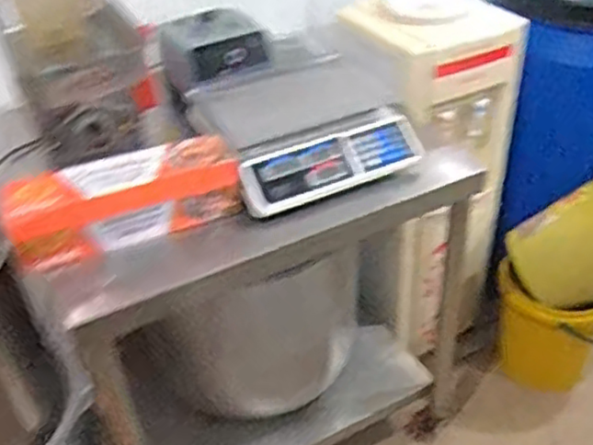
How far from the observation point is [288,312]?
1.483 metres

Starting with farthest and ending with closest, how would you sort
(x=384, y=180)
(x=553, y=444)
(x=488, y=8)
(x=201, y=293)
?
(x=553, y=444) → (x=488, y=8) → (x=384, y=180) → (x=201, y=293)

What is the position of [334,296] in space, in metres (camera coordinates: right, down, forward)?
(0.083, 0.162, 1.483)

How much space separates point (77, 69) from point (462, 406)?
4.115 feet

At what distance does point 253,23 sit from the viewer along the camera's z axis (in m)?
1.445

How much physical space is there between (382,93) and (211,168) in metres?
0.417

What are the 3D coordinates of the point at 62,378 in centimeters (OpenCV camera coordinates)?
(-43.8, 29.2, 128.7)

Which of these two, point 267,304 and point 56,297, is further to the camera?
point 267,304

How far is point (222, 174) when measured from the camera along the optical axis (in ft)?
3.645

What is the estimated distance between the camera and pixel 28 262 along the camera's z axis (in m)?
1.048

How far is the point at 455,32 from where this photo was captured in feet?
4.561

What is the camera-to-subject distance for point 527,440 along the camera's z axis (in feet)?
5.538

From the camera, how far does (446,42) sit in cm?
136.8

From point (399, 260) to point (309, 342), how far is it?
0.325 m

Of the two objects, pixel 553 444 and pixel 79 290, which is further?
pixel 553 444

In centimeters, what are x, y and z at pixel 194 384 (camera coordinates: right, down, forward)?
(-23.0, 36.6, 153.9)

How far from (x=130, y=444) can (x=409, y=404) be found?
2.180ft

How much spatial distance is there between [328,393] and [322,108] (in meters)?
0.701

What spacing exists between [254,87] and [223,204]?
322mm

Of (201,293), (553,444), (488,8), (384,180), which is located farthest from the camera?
(553,444)

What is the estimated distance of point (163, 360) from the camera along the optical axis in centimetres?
149.7

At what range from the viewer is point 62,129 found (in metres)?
1.145

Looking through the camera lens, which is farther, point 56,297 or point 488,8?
point 488,8
